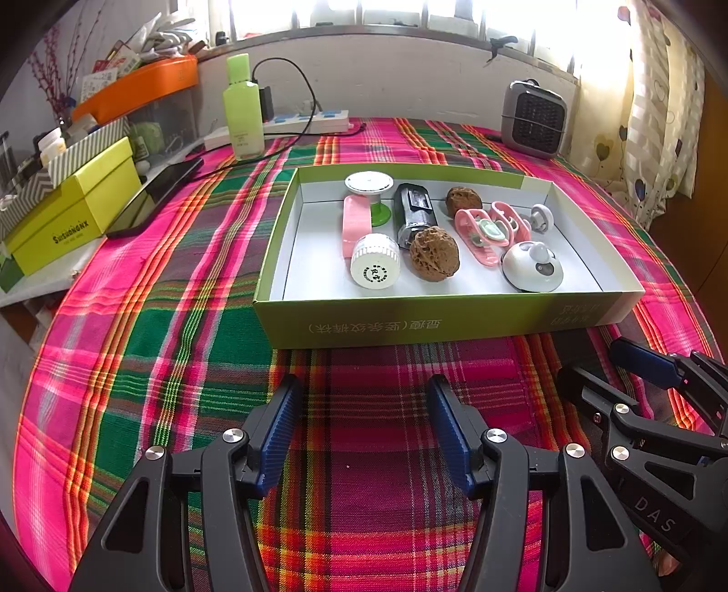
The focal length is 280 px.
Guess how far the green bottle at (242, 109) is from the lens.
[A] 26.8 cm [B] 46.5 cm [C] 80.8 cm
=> A
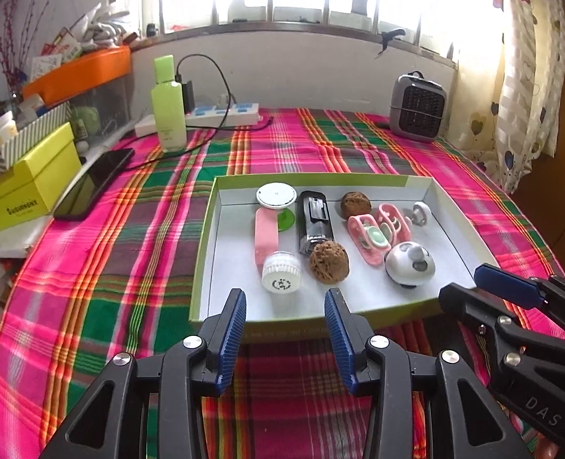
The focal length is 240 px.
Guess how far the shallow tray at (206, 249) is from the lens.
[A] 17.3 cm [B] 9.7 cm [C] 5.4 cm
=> A
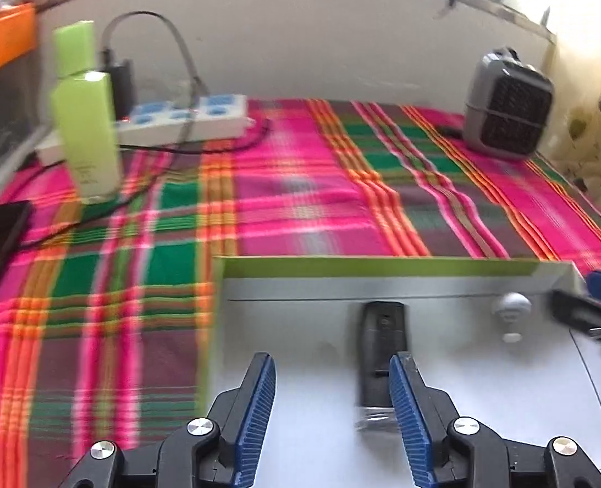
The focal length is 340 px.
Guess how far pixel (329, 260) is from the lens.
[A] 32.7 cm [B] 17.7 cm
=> B
